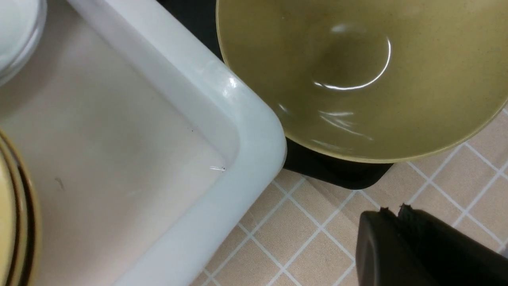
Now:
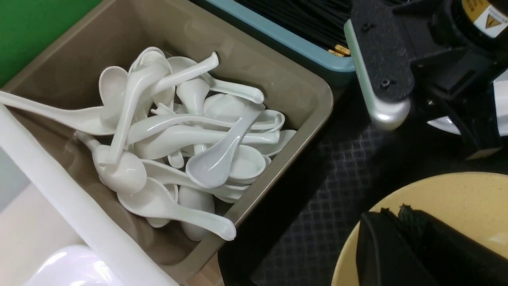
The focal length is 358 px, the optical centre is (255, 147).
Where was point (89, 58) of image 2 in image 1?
out of view
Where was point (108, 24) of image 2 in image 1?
out of view
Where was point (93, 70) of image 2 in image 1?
out of view
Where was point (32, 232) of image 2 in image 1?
out of view
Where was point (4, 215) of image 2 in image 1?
out of view
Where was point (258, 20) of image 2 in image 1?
out of view
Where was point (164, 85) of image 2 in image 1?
out of view
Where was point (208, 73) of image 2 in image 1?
out of view
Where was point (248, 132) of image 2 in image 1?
out of view
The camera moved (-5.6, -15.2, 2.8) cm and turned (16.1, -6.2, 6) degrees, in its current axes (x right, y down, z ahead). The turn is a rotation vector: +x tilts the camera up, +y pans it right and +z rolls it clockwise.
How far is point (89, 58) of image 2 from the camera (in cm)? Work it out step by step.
In image 1: out of view, so can't triangulate
Depth ≈ 44.3 cm
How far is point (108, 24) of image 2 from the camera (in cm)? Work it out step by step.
In image 1: out of view, so can't triangulate
Depth ≈ 43.5 cm
